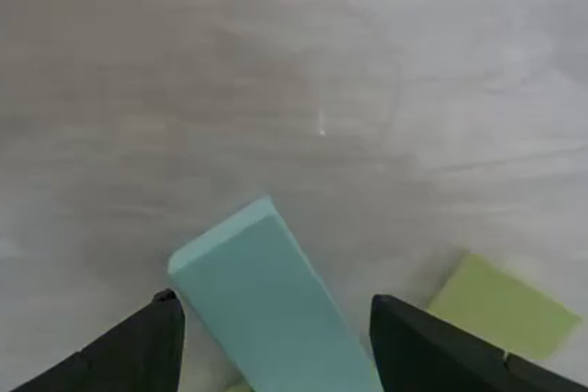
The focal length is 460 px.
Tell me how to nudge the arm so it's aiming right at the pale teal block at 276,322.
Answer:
1 millimeter to the left and 2 millimeters down.
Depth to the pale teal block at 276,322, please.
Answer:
About 109 millimeters.
